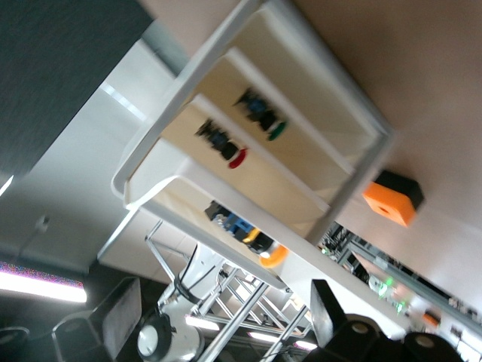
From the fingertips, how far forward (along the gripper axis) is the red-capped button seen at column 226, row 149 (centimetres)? approx. 28.0 cm
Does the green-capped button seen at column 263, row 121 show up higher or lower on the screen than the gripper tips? higher
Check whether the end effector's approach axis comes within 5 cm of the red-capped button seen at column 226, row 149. nope
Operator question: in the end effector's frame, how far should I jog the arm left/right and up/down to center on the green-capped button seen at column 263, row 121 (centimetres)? right 3.9 cm; up 13.0 cm
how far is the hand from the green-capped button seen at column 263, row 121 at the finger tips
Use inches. approx. 11.9 in
